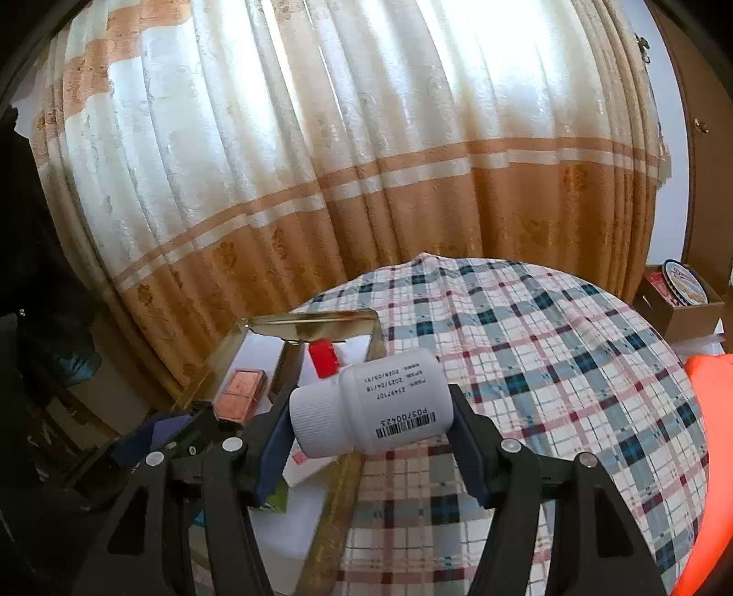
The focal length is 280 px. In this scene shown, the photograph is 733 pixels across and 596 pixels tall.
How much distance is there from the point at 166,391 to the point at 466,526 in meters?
1.375

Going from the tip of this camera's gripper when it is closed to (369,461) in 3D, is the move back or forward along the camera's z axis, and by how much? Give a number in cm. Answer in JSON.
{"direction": "forward", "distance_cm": 8.6}

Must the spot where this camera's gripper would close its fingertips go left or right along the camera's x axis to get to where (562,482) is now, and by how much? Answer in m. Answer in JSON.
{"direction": "right", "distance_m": 0.054}

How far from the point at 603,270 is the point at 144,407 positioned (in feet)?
6.354

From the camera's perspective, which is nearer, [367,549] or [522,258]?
[367,549]

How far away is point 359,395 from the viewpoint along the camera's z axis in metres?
0.091

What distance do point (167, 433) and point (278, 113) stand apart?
1.943 ft

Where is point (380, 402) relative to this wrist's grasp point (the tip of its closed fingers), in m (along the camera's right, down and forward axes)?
(0.003, -0.008, -0.040)

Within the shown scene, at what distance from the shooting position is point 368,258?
636 mm

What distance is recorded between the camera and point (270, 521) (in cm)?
16.9

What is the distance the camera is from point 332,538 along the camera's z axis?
13.8cm

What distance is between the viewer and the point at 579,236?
1.998 feet

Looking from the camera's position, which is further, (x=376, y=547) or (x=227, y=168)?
(x=227, y=168)

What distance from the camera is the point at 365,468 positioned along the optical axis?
8.27 inches

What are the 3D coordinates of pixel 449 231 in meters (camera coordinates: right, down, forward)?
(0.169, -0.179, 0.566)

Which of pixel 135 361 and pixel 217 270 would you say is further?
pixel 135 361

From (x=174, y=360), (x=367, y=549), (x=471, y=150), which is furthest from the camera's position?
(x=174, y=360)

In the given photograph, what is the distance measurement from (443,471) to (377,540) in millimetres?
74

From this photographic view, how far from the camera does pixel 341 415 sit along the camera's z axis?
0.091 metres

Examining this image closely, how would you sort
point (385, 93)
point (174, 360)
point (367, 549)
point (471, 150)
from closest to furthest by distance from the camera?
1. point (367, 549)
2. point (385, 93)
3. point (471, 150)
4. point (174, 360)

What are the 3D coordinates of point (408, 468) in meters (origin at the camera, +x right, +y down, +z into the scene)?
(0.031, 0.122, 0.201)

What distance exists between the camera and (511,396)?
0.226 meters

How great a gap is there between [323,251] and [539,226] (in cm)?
55.0

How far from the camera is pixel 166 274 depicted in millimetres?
740

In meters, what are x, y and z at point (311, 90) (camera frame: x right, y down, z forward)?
(-0.121, -0.468, 0.437)

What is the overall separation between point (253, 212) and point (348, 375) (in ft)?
1.904

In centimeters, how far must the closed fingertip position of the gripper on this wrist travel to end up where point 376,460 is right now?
12.0
